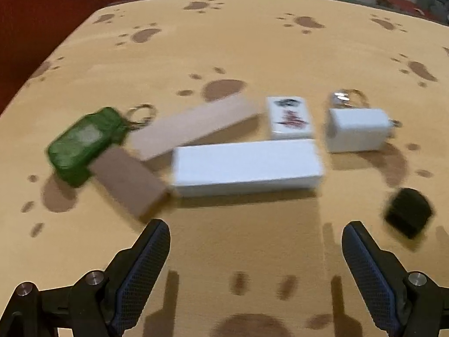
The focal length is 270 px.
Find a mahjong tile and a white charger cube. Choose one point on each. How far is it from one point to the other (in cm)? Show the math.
Mahjong tile: pixel (290, 117), depth ≈ 18.3 cm
White charger cube: pixel (359, 128), depth ≈ 16.9 cm
Offset in the image plane ≈ 4.5 cm
Depth offset = 18.3 - 16.9 = 1.4 cm
Straight-line distance = √(offset in the image plane² + depth offset²) = √(4.5² + 1.4²) = 4.7 cm
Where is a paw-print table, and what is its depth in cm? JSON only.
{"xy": [254, 52], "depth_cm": 27.6}
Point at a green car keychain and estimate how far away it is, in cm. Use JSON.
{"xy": [86, 144], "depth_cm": 16.3}
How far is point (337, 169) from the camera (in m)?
0.18
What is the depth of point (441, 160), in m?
0.19
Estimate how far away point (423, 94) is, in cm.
24.7
